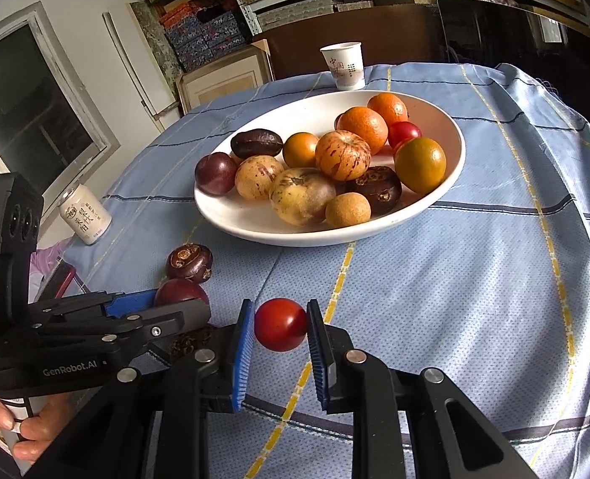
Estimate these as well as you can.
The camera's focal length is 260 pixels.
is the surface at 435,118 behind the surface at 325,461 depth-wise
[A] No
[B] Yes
[B]
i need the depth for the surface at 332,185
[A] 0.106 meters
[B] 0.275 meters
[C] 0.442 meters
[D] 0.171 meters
[D]
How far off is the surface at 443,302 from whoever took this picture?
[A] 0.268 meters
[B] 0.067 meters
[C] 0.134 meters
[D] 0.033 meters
[C]
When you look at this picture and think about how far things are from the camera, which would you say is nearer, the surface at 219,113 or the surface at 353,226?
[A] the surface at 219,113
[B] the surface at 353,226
[B]
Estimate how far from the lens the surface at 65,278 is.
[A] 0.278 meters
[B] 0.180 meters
[A]
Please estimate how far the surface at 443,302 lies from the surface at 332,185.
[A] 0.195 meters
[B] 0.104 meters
[B]
